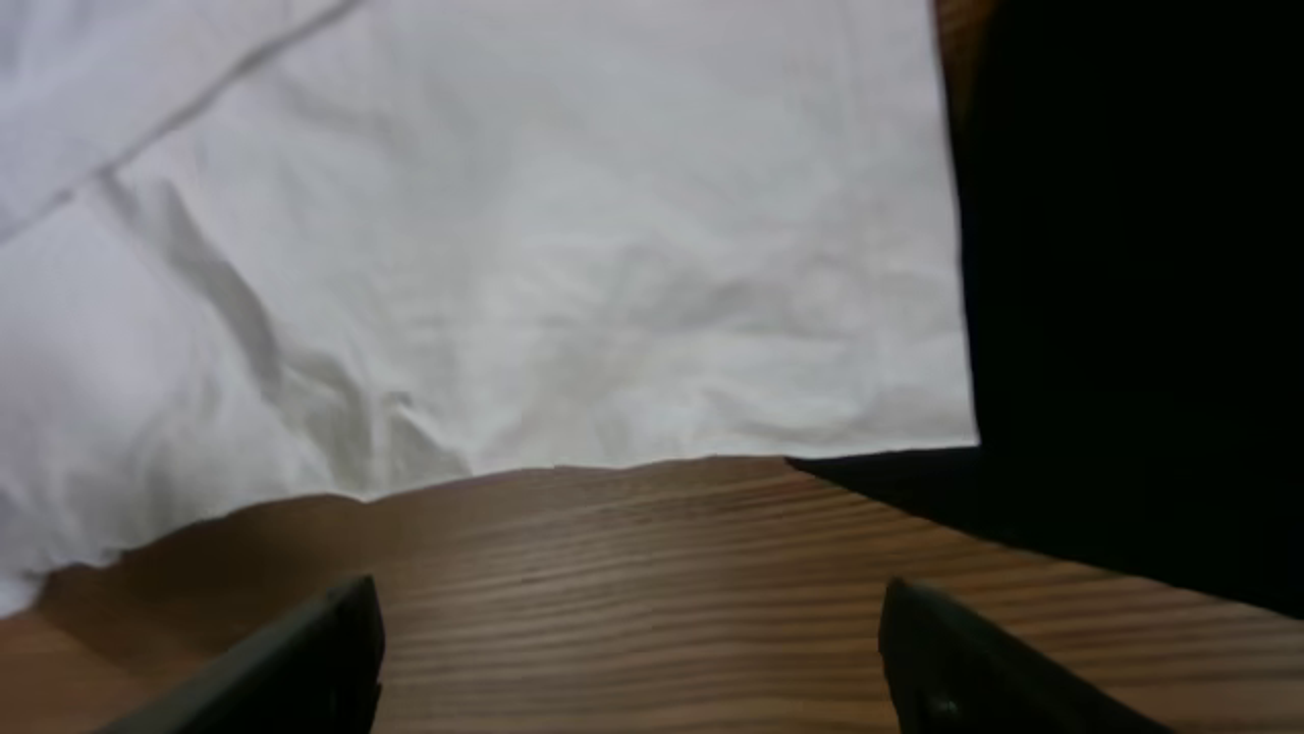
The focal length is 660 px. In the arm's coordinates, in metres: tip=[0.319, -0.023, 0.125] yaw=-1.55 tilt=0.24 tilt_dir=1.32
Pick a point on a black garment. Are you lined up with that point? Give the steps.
Black garment: at (1129, 162)
Where the gripper would land: (742, 327)
Error right in the image ≈ 0.099 m
Error up in the image ≈ 0.055 m
Image right, in the arm's axes = (cos(yaw), sin(yaw)) = (cos(-1.55), sin(-1.55)) = (0.021, -1.000)
Image up, in the arm's axes = (-sin(yaw), cos(yaw)) = (1.000, 0.021)
Move = error right × image right + error up × image up = 0.099 × (0.021, -1.000) + 0.055 × (1.000, 0.021) = (0.057, -0.098) m
Target = tip + move = (0.319, -0.023) + (0.057, -0.098) = (0.376, -0.121) m
Distance to move = √(0.057² + (-0.098)²) = 0.113 m
Lined up (within 0.02 m)? 0.113 ≥ 0.02, so no
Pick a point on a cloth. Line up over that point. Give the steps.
Cloth: at (432, 243)
Where the gripper would land: (742, 327)
Error right in the image ≈ -0.112 m
Error up in the image ≈ 0.023 m
Image right, in the arm's axes = (cos(yaw), sin(yaw)) = (cos(-1.55), sin(-1.55)) = (0.021, -1.000)
Image up, in the arm's axes = (-sin(yaw), cos(yaw)) = (1.000, 0.021)
Move = error right × image right + error up × image up = -0.112 × (0.021, -1.000) + 0.023 × (1.000, 0.021) = (0.021, 0.112) m
Target = tip + move = (0.319, -0.023) + (0.021, 0.112) = (0.340, 0.089) m
Distance to move = √(0.021² + 0.112²) = 0.114 m
Lined up to begin with (within 0.02 m)? 0.114 ≥ 0.02, so no
